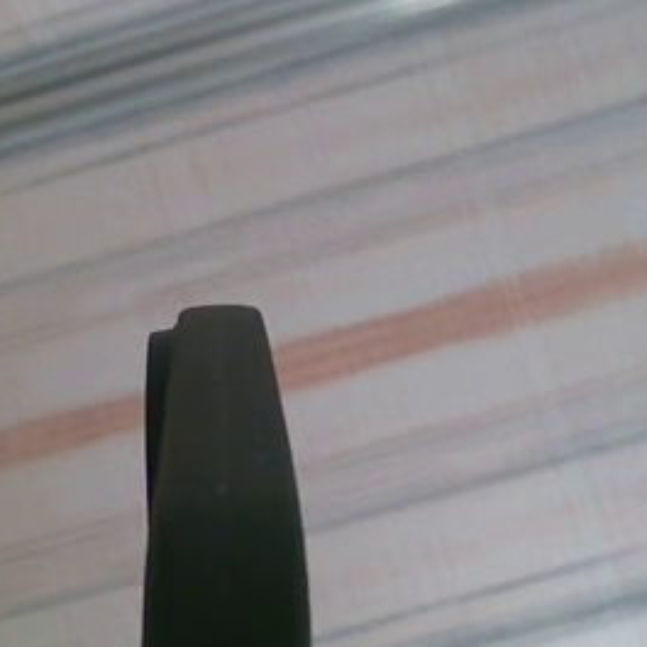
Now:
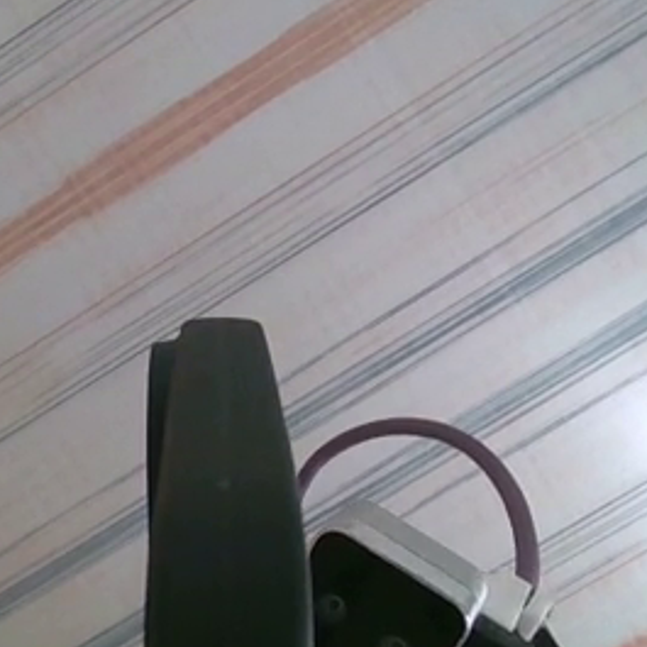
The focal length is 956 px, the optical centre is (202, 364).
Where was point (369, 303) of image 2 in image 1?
[469, 575]
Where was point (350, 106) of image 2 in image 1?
[497, 379]
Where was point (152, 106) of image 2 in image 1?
[309, 325]
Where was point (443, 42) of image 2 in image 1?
[600, 346]
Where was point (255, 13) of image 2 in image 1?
[428, 270]
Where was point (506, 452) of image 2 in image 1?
out of view
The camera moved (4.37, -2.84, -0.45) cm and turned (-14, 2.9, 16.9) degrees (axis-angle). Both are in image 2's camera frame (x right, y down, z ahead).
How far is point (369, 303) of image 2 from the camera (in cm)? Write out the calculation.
Same point in image 1: (469, 575)
Lens distortion: small
Corrected for the turn = (469, 575) rotated by (14, -2.9, -16.9) degrees = (429, 263)
Disparity in x = 429 - 369 = 60 px
Pixels from centre = 429 - 202 = 227 px
Depth = (focal length * move right - pixels from centre * move ahead) / disparity = (956 * 4.37 - 227 * (-0.45)) / 60 = (4177.72 - (-102.15)) / 60 = 4279.87 / 60 = 71.3 cm
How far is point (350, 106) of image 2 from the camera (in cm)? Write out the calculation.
Same point in image 1: (497, 379)
Lens distortion: small
Corrected for the turn = (497, 379) rotated by (14, -2.9, -16.9) degrees = (412, 64)
Disparity in x = 412 - 350 = 62 px
Pixels from centre = 412 - 202 = 210 px
Depth = (focal length * move right - pixels from centre * move ahead) / disparity = (956 * 4.37 - 210 * (-0.45)) / 62 = (4177.72 - (-94.5)) / 62 = 4272.22 / 62 = 68.9 cm
